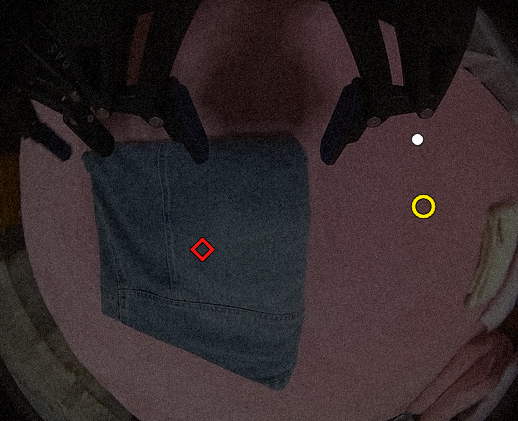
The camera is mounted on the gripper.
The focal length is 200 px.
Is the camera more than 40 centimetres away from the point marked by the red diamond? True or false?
false
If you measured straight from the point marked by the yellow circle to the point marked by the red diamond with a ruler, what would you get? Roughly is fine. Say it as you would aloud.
thirty centimetres
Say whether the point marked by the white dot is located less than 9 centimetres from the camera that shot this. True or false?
false
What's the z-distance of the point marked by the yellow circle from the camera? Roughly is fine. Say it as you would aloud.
twenty-one centimetres
